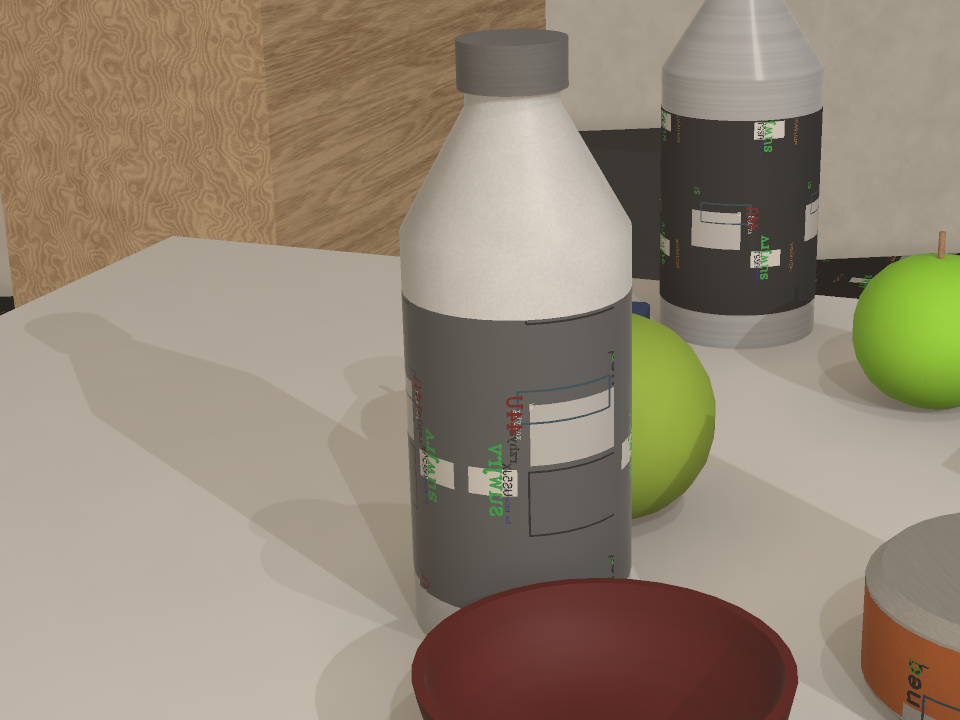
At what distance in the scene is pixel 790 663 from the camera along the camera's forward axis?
41.3cm

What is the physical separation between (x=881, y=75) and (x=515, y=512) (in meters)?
3.595

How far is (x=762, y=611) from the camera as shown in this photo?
49.5 cm

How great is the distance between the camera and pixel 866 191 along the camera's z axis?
395.0 centimetres

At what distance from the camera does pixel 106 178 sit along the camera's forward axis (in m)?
1.695

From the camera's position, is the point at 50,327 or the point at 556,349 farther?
the point at 50,327

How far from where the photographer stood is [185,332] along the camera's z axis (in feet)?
2.484

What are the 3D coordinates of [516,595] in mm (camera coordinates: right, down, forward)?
(10, 63, 452)

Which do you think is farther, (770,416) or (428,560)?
(770,416)

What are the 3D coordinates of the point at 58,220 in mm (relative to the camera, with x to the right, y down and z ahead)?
(-435, -144, 1735)

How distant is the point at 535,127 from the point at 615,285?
47 millimetres

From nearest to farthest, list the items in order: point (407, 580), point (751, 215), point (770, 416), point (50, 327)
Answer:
point (407, 580) → point (770, 416) → point (751, 215) → point (50, 327)

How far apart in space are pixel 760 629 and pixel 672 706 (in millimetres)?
32

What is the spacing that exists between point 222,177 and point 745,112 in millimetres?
1026

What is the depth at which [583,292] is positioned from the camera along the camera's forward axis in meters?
0.439

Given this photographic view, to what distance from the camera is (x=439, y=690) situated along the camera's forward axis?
1.389 ft

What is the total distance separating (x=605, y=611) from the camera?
1.498ft
